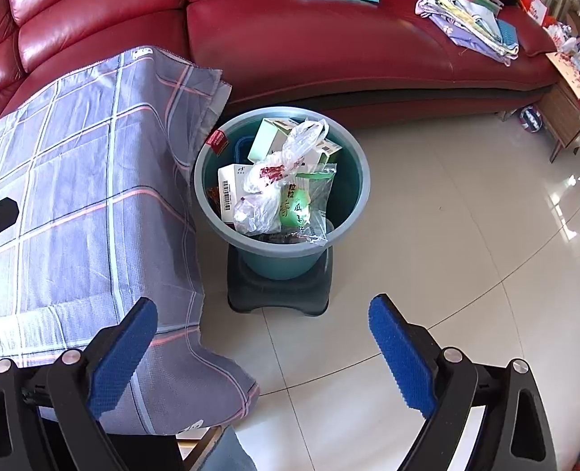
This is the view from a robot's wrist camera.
what is distance between the spot at pixel 238,414 and the red sofa seen at 313,48
(in centimetres) A rough figure will do. Write numbers in words.
seventy-two centimetres
what is distance between the green-and-white carton seen at 268,138 and the green packet seen at 299,209
(in centimetres) A rough figure will do. Write numbers in words.
ten centimetres
what is distance between the trash bin seen at 362,187 and the barcode seen at 230,191
(in centimetres) A rough figure will do. Write numbers in words.
seventeen centimetres
what is distance between the spot at pixel 422,363 and the spot at pixel 340,169
(in centimetres) A rough figure will do. Write numbers in words.
thirty-seven centimetres
what is distance between the spot at pixel 383,340 and the spot at pixel 194,399
(in centimetres) A rough figure will do. Write numbers in words.
twenty-four centimetres
